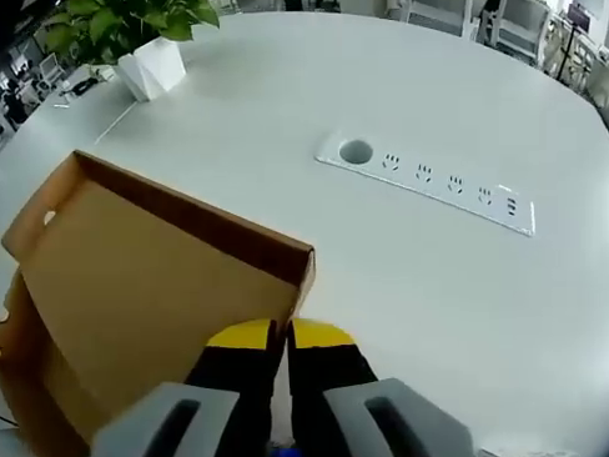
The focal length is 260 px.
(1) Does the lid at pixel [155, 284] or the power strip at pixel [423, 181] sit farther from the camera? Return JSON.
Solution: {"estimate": "power strip"}
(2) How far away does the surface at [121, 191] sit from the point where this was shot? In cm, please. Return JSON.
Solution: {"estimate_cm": 19.3}
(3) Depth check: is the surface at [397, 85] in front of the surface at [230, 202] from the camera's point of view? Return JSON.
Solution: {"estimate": false}
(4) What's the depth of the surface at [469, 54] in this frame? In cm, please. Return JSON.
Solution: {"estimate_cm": 44.0}
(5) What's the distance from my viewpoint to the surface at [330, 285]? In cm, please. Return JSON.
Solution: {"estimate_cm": 23.7}
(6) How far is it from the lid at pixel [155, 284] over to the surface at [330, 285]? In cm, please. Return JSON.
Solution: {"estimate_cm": 14.8}
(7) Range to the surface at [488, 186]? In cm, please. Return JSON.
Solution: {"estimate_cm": 26.8}
